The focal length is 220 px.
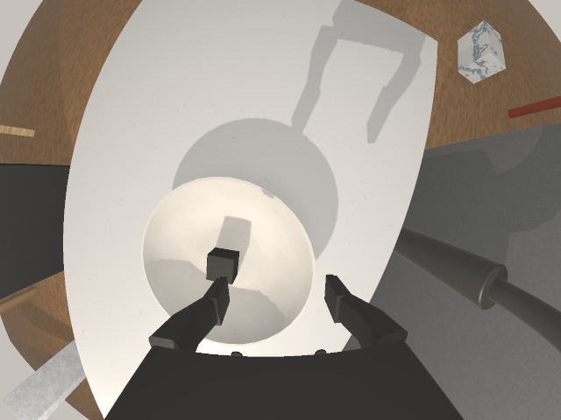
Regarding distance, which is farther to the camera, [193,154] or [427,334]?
[427,334]

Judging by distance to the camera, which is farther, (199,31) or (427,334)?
(427,334)

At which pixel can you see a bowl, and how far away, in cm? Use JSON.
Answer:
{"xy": [236, 227], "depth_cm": 25.2}

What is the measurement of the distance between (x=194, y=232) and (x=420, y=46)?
16.40 inches

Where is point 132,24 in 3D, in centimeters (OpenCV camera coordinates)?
(-25.2, -31.6, 22.2)

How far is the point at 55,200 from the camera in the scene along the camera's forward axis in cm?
86.0

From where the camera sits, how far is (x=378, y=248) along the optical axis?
256 mm

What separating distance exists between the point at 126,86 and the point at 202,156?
0.593 feet

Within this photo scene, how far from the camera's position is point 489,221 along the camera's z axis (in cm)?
35.3

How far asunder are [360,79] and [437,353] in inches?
23.45

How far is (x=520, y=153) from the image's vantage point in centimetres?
27.5

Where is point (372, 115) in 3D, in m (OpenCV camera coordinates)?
(0.112, -0.115, 0.238)

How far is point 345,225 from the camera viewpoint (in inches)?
9.98

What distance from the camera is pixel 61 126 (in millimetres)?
964

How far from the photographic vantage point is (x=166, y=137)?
0.245 m

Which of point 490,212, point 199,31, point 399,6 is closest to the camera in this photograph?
point 199,31

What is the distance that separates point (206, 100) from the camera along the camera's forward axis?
0.785ft

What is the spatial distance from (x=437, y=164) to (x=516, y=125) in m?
1.382

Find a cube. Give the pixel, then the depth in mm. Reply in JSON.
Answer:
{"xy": [222, 264], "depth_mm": 226}
